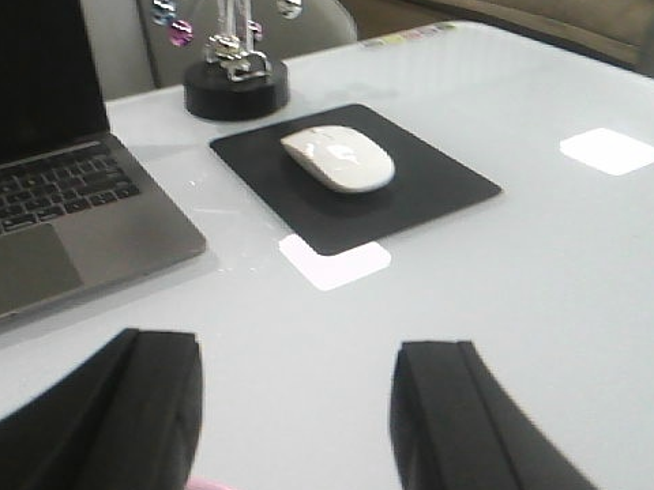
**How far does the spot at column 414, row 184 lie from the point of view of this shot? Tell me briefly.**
Maybe 20.7 inches.

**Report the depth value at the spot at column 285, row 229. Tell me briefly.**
I'd estimate 18.9 inches.

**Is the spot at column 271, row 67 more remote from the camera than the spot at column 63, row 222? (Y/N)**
Y

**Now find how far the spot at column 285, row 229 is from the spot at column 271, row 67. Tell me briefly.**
Just about 9.8 inches.

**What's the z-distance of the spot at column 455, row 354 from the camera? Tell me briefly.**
The depth is 4.3 inches.

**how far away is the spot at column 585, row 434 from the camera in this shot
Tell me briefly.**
Around 13.3 inches.

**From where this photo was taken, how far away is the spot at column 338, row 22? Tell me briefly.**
Approximately 32.7 inches.

